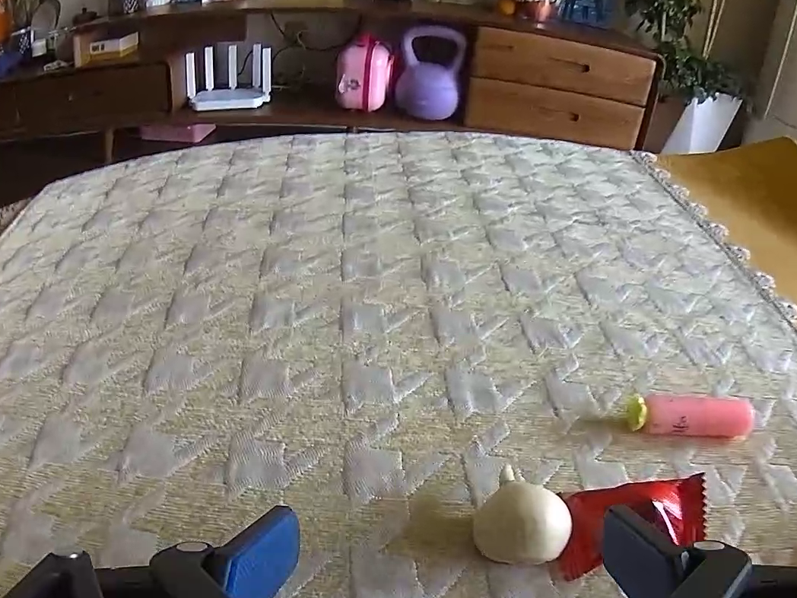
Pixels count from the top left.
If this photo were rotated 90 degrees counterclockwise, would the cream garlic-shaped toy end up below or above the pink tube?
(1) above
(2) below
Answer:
2
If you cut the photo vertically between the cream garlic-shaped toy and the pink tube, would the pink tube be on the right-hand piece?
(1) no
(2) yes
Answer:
2
